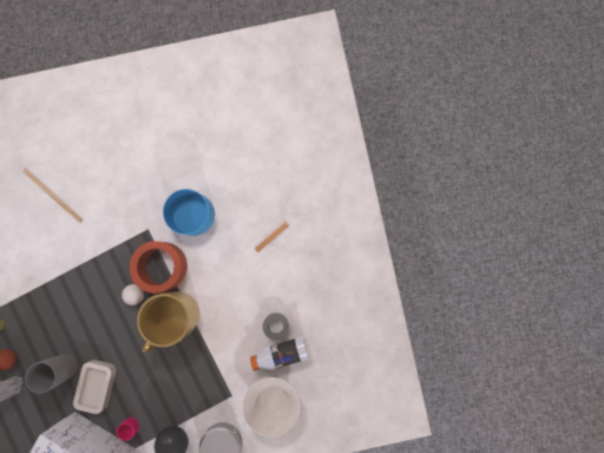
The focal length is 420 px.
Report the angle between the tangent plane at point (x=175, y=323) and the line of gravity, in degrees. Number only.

90

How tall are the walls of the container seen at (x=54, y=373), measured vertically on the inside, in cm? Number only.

7.8

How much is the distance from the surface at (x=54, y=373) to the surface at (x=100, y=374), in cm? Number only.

9.5

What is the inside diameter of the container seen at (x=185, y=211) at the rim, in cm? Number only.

9.0

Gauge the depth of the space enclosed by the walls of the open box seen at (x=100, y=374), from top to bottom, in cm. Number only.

1.4

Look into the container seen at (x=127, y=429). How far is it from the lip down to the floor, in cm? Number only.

2.5

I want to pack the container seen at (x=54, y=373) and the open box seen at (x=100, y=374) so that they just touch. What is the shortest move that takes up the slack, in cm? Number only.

1.8

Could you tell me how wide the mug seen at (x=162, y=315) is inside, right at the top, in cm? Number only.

9.2

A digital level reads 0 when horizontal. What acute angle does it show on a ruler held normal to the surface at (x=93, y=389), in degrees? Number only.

90

